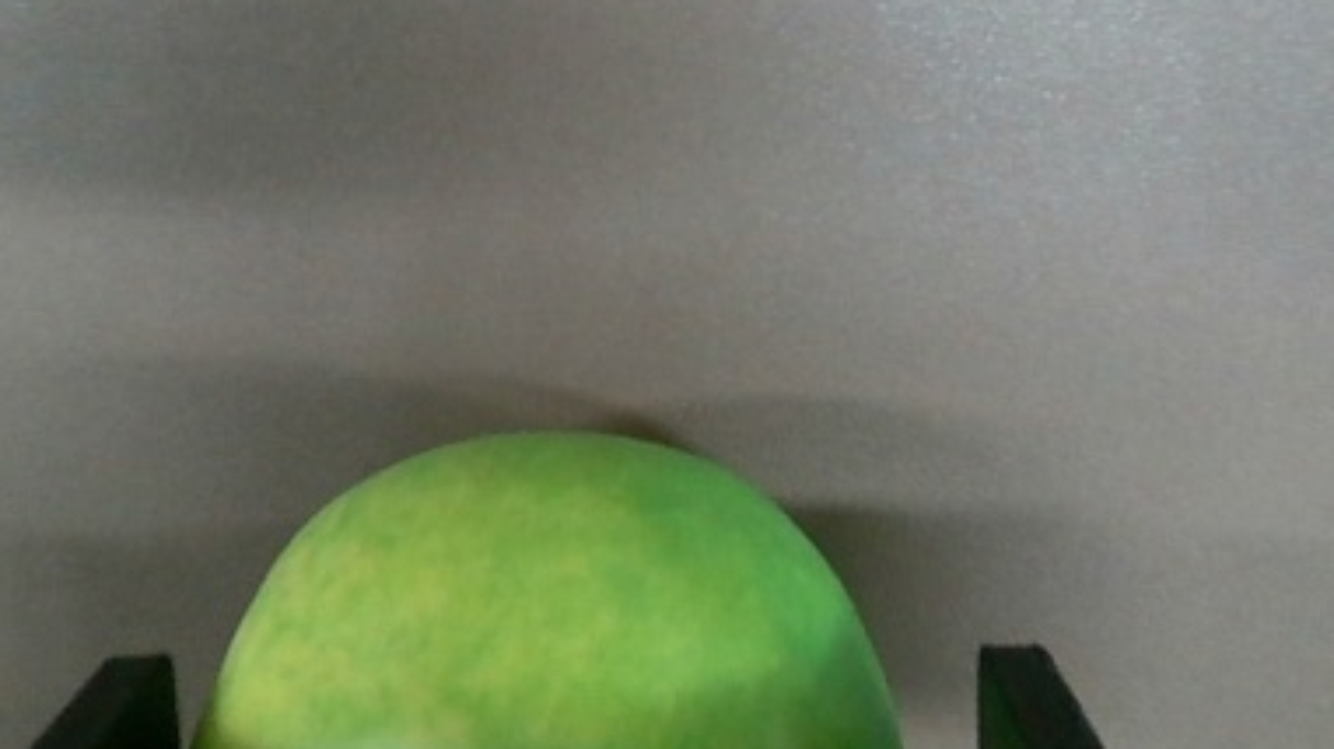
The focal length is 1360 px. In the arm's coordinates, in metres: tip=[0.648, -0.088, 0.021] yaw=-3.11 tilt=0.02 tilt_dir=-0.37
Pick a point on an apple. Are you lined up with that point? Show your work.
Apple: pixel (547, 747)
Spot straight below the gripper: (581, 677)
Error right in the picture ≈ -0.001 m
Error up in the picture ≈ 0.011 m, after correcting for the viewing angle (in raw pixels, the point is below the landing spot)
Picture right, in the arm's axes = (cos(yaw), sin(yaw)) = (cos(-3.11), sin(-3.11)) = (-1.000, -0.032)
Picture up, in the arm's axes = (-sin(yaw), cos(yaw)) = (0.032, -1.000)
Move = error right · picture right + error up · picture up = -0.001 · (-1.000, -0.032) + 0.011 · (0.032, -1.000) = (0.001, -0.011) m
Goal = tip + move = (0.648, -0.088) + (0.001, -0.011) = (0.649, -0.099) m
Length of the move = √(0.001² + (-0.011)²) = 0.011 m
Lined up (within 0.02 m)? 0.011 < 0.02, so yes
